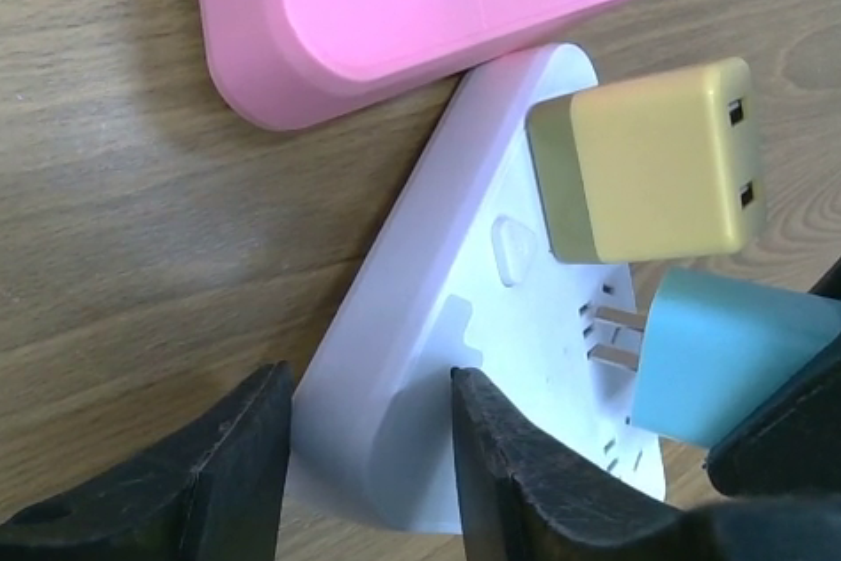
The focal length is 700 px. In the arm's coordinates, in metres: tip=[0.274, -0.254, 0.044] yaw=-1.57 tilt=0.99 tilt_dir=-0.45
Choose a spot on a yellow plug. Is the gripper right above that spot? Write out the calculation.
Yellow plug: pixel (648, 164)
Spot straight below the gripper: (371, 378)
Gap right in the image: about 0.051 m
Gap up in the image: about 0.046 m
Image right, in the arm's axes = (cos(yaw), sin(yaw)) = (cos(-1.57), sin(-1.57)) = (0.001, -1.000)
Image up, in the arm's axes = (-sin(yaw), cos(yaw)) = (1.000, 0.001)
Move = gap right * image right + gap up * image up = 0.051 * (0.001, -1.000) + 0.046 * (1.000, 0.001) = (0.046, -0.051) m
Target = tip + move = (0.274, -0.254) + (0.046, -0.051) = (0.320, -0.305) m
Distance to move = sqrt(0.046^2 + (-0.051)^2) = 0.069 m
Lined up (within 0.02 m)? 0.069 >= 0.02, so no
